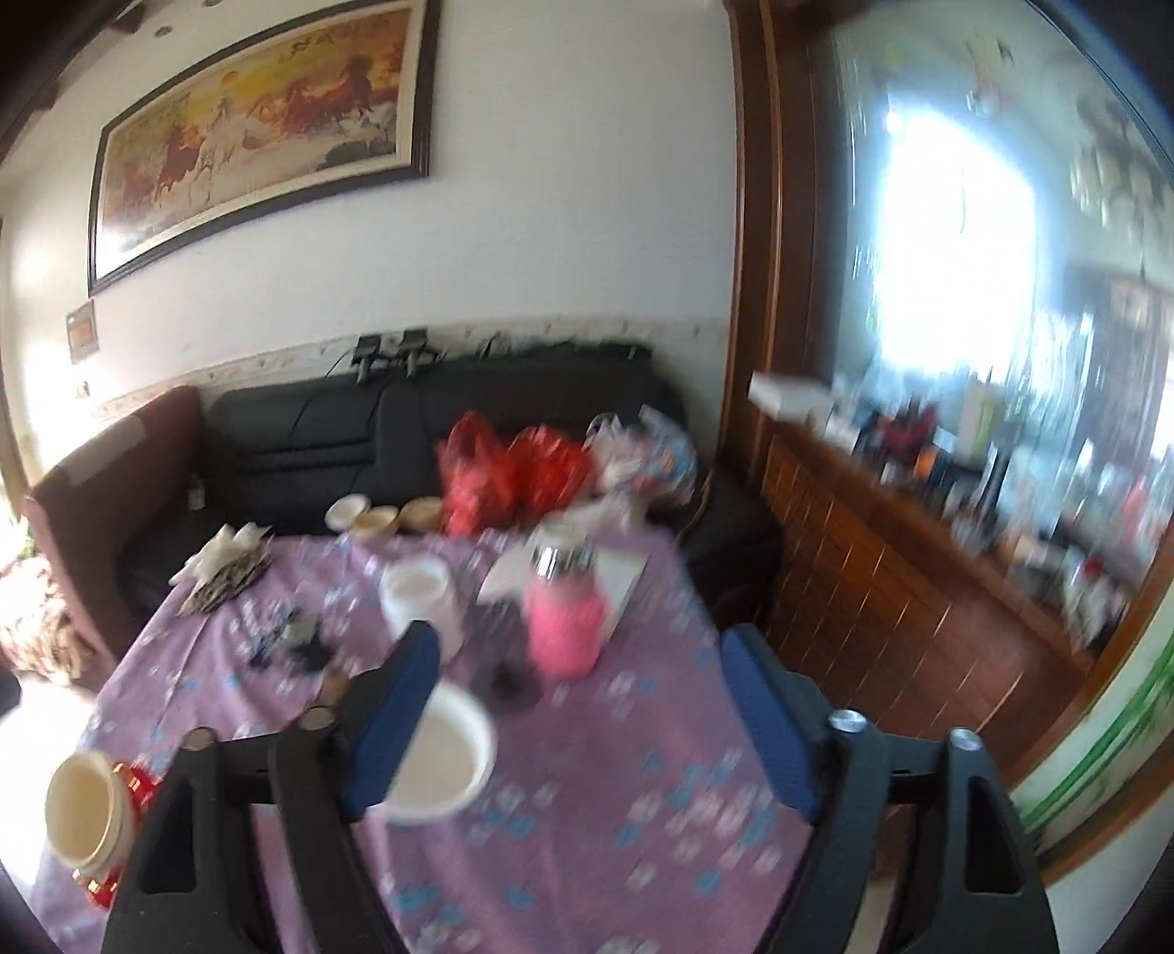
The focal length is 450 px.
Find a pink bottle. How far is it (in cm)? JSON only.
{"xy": [564, 607], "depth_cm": 45.0}
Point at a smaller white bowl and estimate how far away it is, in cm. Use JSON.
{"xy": [352, 505], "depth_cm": 136.0}
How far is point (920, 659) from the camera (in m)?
0.660
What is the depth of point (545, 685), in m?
0.492
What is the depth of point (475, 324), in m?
1.566
